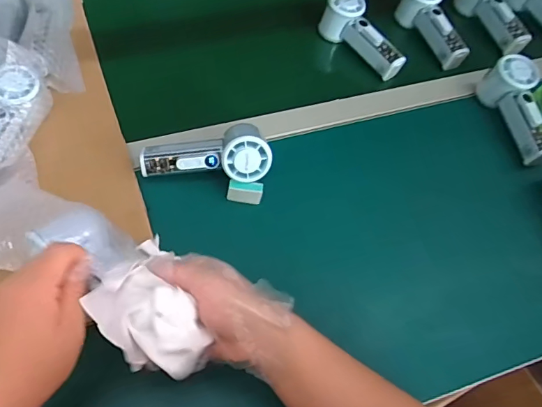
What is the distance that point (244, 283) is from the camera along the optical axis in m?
0.353

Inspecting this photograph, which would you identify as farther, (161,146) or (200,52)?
(200,52)

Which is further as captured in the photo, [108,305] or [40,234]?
[40,234]

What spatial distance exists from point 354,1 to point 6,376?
0.661 m

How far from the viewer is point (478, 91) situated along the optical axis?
2.318 ft

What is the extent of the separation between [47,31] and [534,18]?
80.4cm

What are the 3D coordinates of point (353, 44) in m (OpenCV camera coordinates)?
(0.121, -0.245, 0.713)

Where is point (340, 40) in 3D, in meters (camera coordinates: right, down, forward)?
(0.102, -0.256, 0.722)

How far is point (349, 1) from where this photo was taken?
0.693 meters

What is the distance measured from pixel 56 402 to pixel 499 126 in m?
0.678

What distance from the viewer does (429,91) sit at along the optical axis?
785 mm

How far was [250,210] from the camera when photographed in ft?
3.238

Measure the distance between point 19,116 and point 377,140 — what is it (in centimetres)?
62.1

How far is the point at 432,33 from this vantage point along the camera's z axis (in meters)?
0.737

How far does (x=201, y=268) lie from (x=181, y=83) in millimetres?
561

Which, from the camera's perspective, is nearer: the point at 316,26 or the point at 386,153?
the point at 316,26

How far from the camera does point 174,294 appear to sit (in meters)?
0.327

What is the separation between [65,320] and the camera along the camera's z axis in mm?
306

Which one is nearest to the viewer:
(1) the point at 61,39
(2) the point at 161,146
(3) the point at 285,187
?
(2) the point at 161,146

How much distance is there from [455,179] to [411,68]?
0.213 metres

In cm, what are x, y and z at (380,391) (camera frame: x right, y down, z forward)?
(8.9, 15.8, 39.4)

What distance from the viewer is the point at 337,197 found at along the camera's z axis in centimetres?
93.9

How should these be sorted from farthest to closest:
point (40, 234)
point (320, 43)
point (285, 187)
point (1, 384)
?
1. point (285, 187)
2. point (320, 43)
3. point (40, 234)
4. point (1, 384)
